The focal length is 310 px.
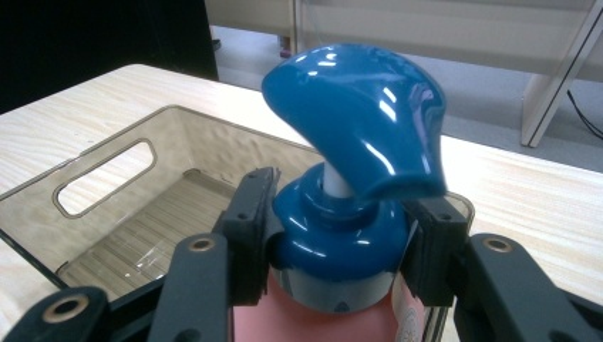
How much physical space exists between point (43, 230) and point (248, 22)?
5.813 feet

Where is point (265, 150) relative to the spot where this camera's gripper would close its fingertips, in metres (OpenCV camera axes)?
(-0.038, -0.023, 0.143)

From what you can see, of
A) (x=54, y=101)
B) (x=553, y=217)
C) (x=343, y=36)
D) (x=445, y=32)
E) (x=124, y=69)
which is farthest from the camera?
(x=343, y=36)

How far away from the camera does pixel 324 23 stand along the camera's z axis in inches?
59.72

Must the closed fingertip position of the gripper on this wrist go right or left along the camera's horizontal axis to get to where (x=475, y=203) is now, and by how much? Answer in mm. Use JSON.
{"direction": "right", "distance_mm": 150}

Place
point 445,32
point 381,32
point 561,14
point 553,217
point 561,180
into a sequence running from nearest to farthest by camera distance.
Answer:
point 553,217 < point 561,180 < point 561,14 < point 445,32 < point 381,32

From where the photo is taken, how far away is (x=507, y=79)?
1.86m

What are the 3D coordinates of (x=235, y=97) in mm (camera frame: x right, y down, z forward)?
(-98, -108, 459)

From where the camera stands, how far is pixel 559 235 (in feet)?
0.82

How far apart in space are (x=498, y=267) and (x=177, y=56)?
1.58 m

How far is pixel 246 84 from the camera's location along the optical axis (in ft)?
6.56

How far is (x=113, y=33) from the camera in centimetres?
115.5

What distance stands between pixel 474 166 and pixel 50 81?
1219 mm

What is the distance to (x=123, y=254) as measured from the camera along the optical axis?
0.25m

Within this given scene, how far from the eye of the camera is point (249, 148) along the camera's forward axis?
0.26m

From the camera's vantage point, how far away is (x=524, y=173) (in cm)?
30.7

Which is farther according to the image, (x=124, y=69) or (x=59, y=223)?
(x=124, y=69)

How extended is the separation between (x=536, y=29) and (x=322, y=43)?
2.953 ft

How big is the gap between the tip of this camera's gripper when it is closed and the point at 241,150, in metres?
0.17

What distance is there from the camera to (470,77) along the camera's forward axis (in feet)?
6.20

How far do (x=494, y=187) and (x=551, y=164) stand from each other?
0.08 m

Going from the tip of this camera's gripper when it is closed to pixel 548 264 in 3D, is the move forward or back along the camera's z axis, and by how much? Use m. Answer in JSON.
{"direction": "forward", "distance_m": 0.117}

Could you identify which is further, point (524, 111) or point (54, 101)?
point (524, 111)

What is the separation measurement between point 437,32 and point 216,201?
1.33 metres

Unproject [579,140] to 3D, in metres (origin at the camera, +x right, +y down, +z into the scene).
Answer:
(1.260, -0.138, 1.389)

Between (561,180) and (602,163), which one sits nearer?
(561,180)

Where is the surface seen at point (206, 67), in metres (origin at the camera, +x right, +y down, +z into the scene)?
(-0.431, -0.471, 1.410)
